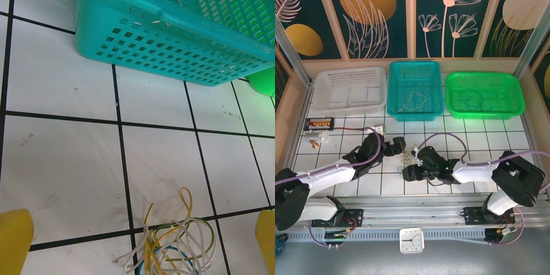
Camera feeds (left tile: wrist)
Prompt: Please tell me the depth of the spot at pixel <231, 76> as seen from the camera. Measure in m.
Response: 0.273 m

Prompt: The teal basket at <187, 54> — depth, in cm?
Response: 21.9 cm

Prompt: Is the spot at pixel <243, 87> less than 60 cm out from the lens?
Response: yes

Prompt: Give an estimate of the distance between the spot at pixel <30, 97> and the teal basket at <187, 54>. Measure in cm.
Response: 14.9 cm

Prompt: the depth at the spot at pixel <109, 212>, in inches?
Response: 7.3 in

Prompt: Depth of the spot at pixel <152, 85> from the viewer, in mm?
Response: 264 mm

